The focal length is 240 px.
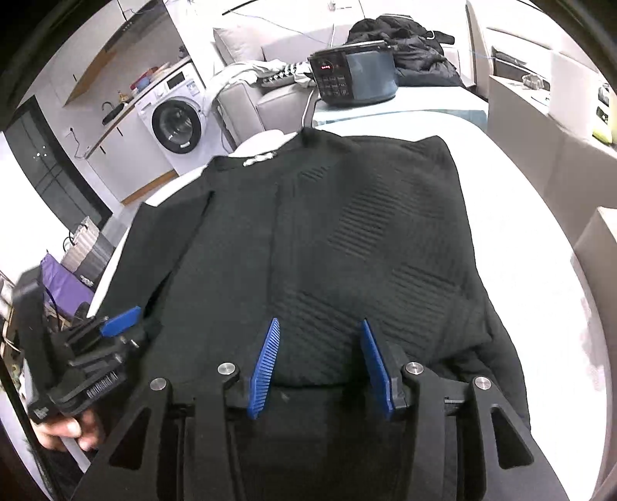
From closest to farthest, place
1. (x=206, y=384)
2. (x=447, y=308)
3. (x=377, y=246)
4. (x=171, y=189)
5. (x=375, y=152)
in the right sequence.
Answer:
(x=206, y=384)
(x=447, y=308)
(x=377, y=246)
(x=375, y=152)
(x=171, y=189)

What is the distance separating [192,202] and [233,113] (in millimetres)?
1301

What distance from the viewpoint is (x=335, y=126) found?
0.349m

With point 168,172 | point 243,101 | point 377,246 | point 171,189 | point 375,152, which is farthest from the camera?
point 168,172

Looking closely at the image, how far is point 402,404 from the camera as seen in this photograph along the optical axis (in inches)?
2.41

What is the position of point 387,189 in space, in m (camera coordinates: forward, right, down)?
(0.198, 0.063, -0.067)

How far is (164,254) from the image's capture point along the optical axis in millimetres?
257

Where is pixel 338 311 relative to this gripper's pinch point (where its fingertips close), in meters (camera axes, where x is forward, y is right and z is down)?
(0.028, 0.013, -0.005)

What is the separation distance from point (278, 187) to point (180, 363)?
0.214 m

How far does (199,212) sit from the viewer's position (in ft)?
0.941

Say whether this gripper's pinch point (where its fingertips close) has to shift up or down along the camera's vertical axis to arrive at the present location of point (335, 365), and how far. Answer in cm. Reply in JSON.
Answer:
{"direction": "down", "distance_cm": 2.5}

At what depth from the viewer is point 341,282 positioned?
169 mm

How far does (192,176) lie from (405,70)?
0.896 m

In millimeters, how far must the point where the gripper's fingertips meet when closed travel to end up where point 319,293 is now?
43

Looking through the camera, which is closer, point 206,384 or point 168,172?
point 206,384

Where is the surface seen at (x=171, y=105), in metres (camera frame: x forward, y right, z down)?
(1.255, -1.139, -1.247)

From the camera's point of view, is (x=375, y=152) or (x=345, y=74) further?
(x=345, y=74)

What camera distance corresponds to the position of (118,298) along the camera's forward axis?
0.760 feet

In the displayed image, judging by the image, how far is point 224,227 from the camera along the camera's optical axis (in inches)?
9.82

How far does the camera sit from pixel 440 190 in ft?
0.597

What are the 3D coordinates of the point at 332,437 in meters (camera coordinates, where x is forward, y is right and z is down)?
(0.111, 0.009, 0.101)

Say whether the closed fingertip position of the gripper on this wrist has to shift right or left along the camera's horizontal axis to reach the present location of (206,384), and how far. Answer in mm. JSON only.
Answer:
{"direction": "left", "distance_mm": 38}

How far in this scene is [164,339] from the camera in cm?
18.1

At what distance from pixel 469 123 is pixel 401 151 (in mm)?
206

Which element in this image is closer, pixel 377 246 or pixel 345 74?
pixel 377 246

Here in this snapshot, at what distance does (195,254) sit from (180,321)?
0.082m

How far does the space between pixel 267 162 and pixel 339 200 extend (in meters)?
0.171
